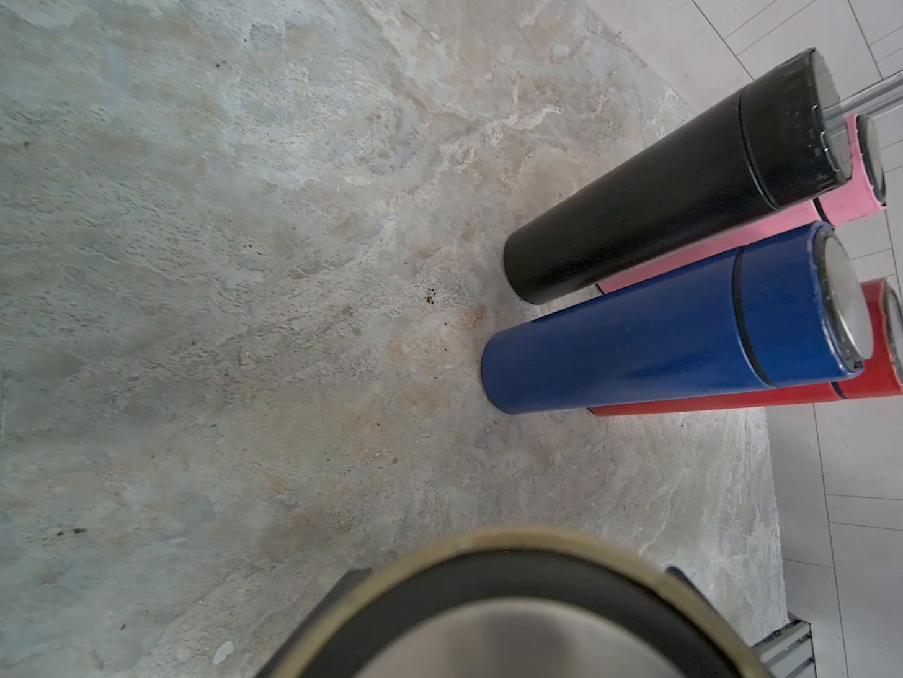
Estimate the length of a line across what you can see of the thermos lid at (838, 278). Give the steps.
Actual size ≈ 5.4 cm
Endpoints: (827, 228), (859, 366)
Size in pixels = √((859 − 827)² + (366 − 228)²) = 142 px
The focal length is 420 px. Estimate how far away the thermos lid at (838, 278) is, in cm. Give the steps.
Depth = focal length × actual size ÷ size in pixels = 420 × 5.4 ÷ 142 = 16.0 cm
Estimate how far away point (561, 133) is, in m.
0.43
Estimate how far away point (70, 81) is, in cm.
19.6
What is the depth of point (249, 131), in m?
0.24
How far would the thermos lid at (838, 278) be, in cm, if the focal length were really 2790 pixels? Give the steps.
Depth = focal length × actual size ÷ size in pixels = 2790 × 5.4 ÷ 142 = 106.1 cm
